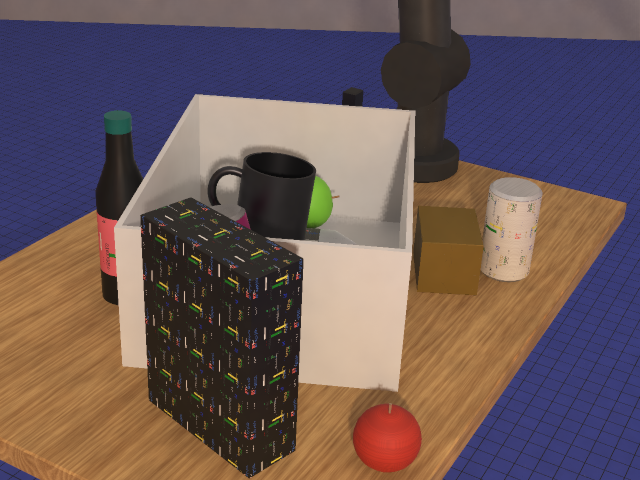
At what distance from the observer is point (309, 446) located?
3.175 feet

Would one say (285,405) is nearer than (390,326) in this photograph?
Yes

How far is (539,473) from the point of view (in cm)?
197.2

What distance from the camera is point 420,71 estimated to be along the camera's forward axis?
4.759 ft

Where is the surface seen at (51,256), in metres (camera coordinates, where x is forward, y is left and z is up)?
(1.275, 0.348, -0.021)

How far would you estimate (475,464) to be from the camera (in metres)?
1.988

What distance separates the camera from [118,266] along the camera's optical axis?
101.2 cm

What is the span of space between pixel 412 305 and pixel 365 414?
29.8cm

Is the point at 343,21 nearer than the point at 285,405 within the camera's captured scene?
No

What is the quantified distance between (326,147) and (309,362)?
1.321ft

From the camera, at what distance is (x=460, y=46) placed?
1.499 m

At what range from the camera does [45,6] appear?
455.8 centimetres

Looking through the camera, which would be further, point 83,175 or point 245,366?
point 83,175

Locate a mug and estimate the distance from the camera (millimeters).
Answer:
(272, 195), 1105 millimeters

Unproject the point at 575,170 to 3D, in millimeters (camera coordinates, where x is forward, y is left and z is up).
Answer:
(3324, -863, 235)

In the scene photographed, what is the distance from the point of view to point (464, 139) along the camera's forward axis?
352.5 cm

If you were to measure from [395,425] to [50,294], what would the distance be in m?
0.498

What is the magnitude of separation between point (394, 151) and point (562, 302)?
302 millimetres
